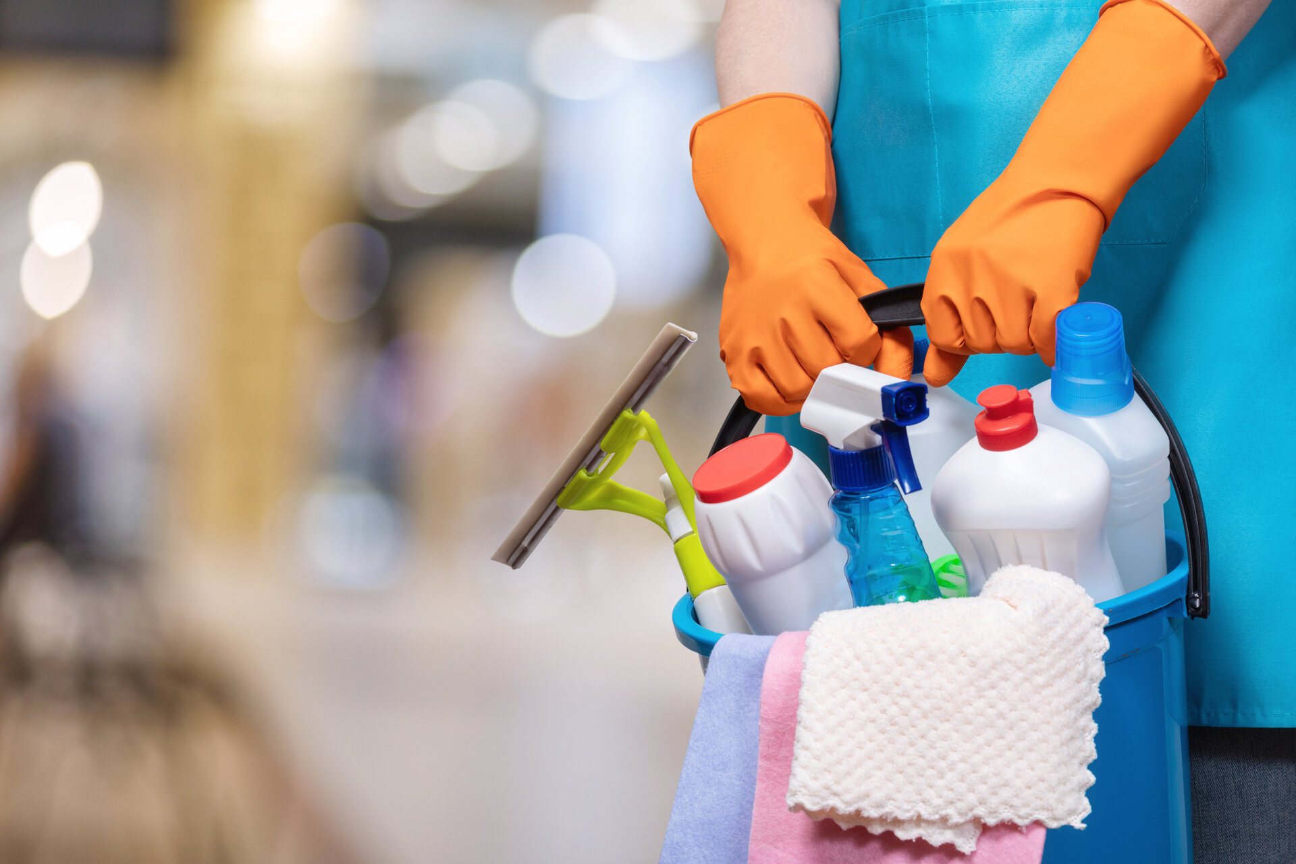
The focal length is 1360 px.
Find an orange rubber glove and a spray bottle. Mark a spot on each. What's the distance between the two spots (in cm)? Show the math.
Orange rubber glove: at (786, 254), depth ≈ 88.7 cm
Spray bottle: at (871, 480), depth ≈ 71.7 cm
Difference in the image plane ≈ 14.4 cm
Depth difference = 88.7 − 71.7 = 17.0 cm
Total distance = √(difference in the image plane² + depth difference²) = √(14.4² + 17.0²) = 22.3 cm
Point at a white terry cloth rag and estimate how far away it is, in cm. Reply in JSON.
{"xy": [952, 711], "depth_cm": 60.9}
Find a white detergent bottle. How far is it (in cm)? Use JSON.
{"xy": [1111, 433], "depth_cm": 71.8}
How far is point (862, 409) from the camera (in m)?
0.699
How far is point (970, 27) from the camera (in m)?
0.979
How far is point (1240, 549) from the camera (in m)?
0.900
